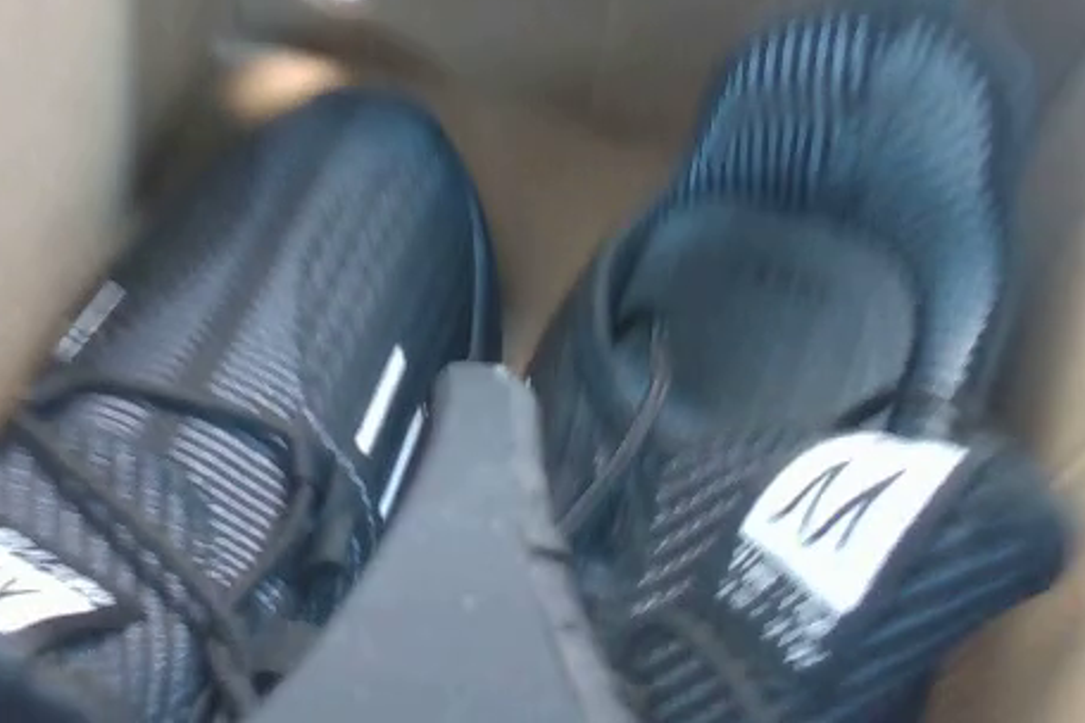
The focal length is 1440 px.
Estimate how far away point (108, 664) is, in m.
0.212
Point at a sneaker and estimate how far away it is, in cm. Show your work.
Position in the image: (822, 567)
Edge pixels: (643, 576), (1057, 576)
Apparent size = 1057 - 643 = 414 px
Real size ~ 6.2 cm
Depth = focal length * real size / apparent size = 1440 * 6.2 / 414 = 21.6 cm
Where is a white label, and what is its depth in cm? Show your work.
Position in the image: (836, 510)
Edge pixels: (792, 574), (891, 435)
Apparent size = sqrt((891 - 792)**2 + (574 - 435)**2) = 171 px
Real size ~ 2.8 cm
Depth = focal length * real size / apparent size = 1440 * 2.8 / 171 = 23.6 cm
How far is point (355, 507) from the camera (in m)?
0.270
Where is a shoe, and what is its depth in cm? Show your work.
Position in the image: (817, 277)
Edge pixels: (546, 338), (1018, 174)
Apparent size = sqrt((1018 - 546)**2 + (338 - 174)**2) = 500 px
Real size ~ 9.4 cm
Depth = focal length * real size / apparent size = 1440 * 9.4 / 500 = 27.1 cm
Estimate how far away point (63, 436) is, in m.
0.264
